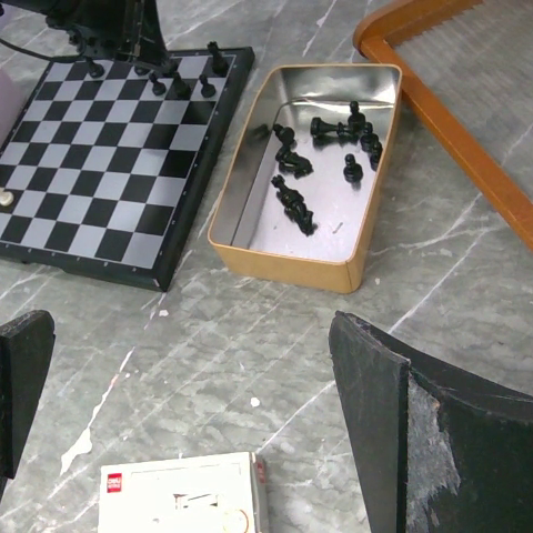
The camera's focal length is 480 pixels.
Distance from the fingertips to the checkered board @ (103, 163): 39.0 centimeters.
